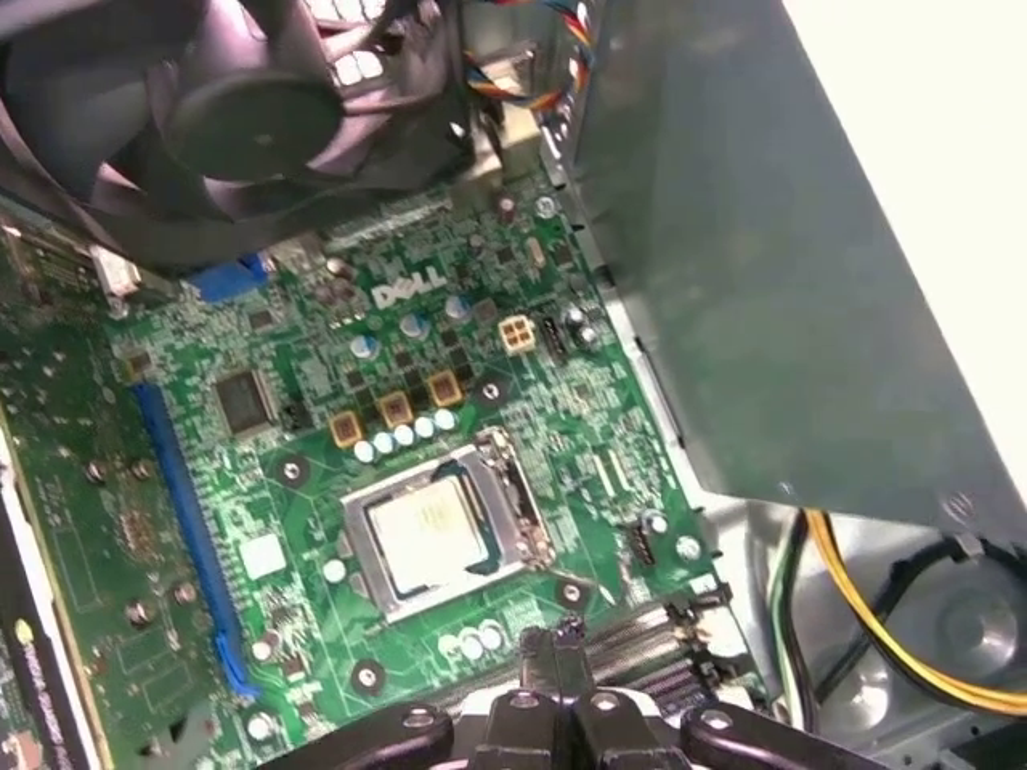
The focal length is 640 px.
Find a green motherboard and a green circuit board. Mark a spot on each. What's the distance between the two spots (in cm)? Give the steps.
Green motherboard: at (419, 441), depth ~ 22.3 cm
Green circuit board: at (365, 313), depth ~ 22.9 cm
Gap in the image plane ~ 5.0 cm
Depth gap = 22.9 - 22.3 = 0.6 cm
Straight-line distance = sqrt(gap in the image plane**2 + depth gap**2) = sqrt(5.0**2 + 0.6**2) = 5.0 cm
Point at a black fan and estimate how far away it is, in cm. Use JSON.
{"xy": [198, 132], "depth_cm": 12.6}
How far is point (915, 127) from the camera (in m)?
0.088
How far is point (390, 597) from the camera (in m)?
0.213
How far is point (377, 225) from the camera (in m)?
0.233
